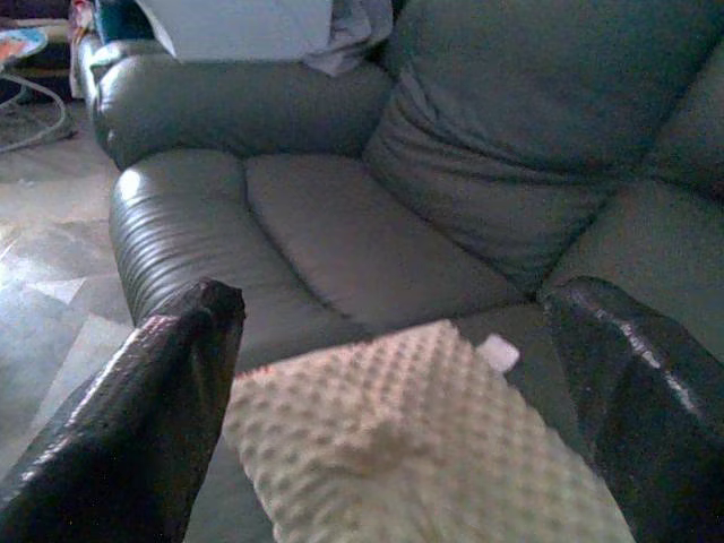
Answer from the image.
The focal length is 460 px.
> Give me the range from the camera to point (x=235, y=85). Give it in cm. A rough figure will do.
89
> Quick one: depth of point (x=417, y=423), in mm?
372
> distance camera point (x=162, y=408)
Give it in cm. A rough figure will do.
6
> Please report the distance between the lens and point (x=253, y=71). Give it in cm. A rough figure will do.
92
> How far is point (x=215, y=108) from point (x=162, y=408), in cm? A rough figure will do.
90
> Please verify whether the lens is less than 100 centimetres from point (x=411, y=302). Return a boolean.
true
